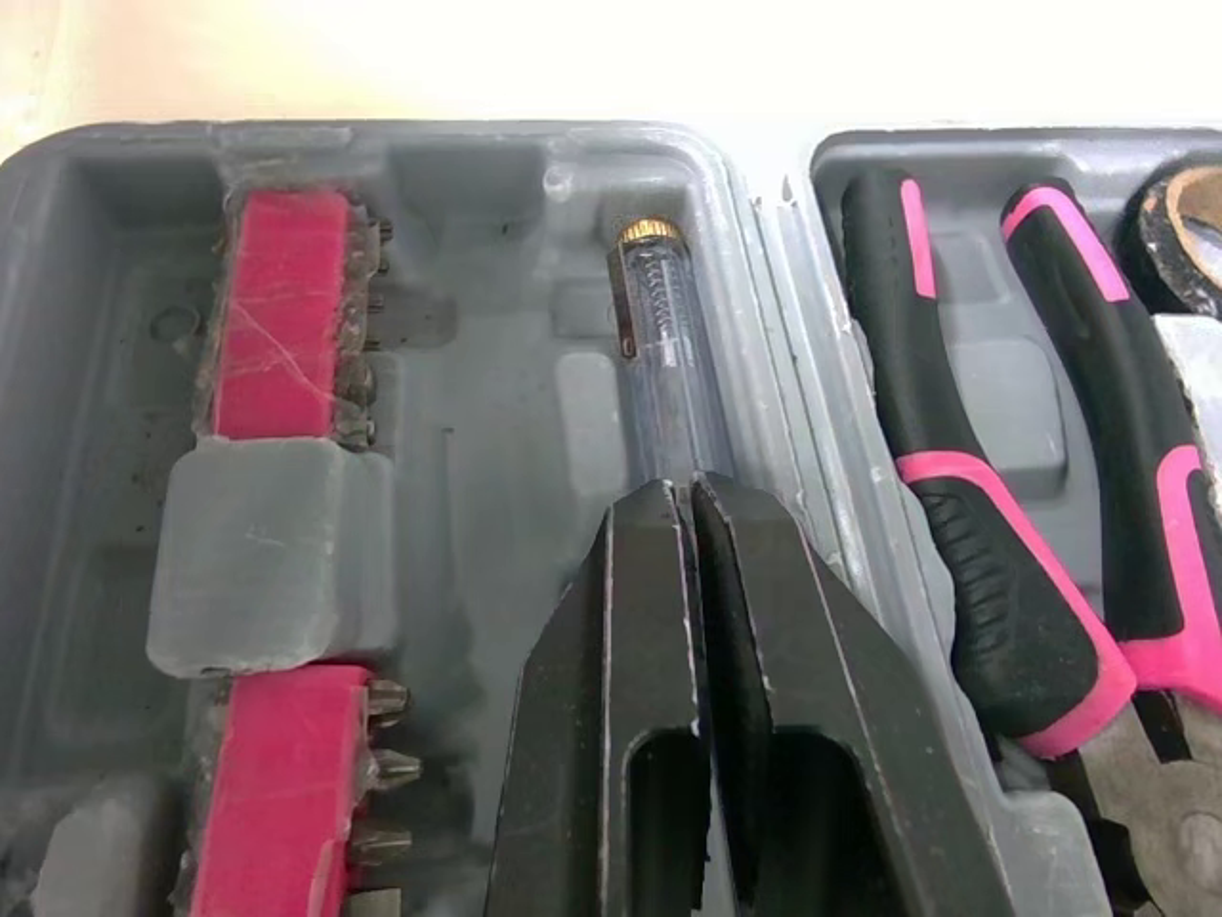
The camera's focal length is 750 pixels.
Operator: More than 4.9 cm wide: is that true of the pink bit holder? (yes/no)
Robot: No.
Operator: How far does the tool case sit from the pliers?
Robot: 7 cm.
